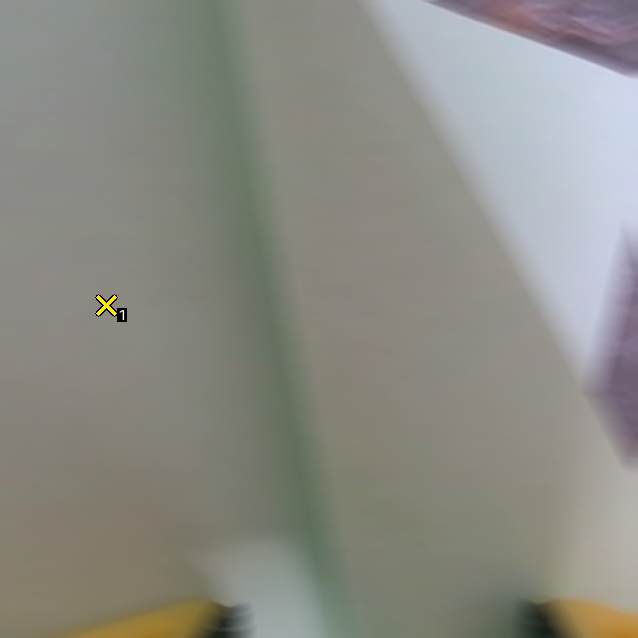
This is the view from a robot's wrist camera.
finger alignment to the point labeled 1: 0.027 m to the left and 0.043 m up
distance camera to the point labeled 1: 0.075 m
